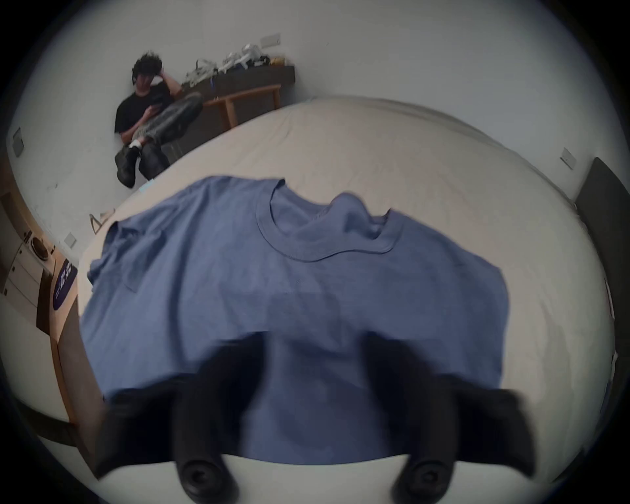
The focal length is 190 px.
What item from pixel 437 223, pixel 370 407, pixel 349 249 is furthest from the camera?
pixel 437 223

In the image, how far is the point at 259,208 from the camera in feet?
0.743

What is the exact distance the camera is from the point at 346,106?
0.664 metres

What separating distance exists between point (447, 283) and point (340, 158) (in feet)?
0.869

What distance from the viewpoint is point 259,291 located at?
0.159m

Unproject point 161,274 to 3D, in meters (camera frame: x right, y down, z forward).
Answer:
(-0.177, 0.025, 0.167)

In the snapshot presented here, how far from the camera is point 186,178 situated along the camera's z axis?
308mm

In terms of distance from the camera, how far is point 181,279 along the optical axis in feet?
0.550

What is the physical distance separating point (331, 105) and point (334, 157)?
0.598m

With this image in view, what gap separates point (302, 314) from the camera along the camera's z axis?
0.145 meters

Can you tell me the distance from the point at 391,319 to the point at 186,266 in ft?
0.704

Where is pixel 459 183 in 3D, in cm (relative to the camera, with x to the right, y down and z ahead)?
(26.9, -12.9, 26.4)

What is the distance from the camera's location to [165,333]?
12.9 cm

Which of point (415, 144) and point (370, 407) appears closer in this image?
point (370, 407)

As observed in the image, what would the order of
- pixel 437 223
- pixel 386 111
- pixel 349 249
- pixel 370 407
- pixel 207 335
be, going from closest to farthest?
1. pixel 370 407
2. pixel 207 335
3. pixel 349 249
4. pixel 437 223
5. pixel 386 111

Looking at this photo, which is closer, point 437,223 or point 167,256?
point 167,256

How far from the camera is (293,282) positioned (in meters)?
0.163

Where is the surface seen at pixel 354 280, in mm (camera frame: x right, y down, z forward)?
(35, 25, 162)

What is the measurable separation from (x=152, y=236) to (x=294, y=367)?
0.246m

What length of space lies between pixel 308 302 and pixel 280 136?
16.49 inches

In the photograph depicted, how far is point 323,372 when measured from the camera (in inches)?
4.64

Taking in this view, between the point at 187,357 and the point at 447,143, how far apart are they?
2.394ft

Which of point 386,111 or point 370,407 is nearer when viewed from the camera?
point 370,407
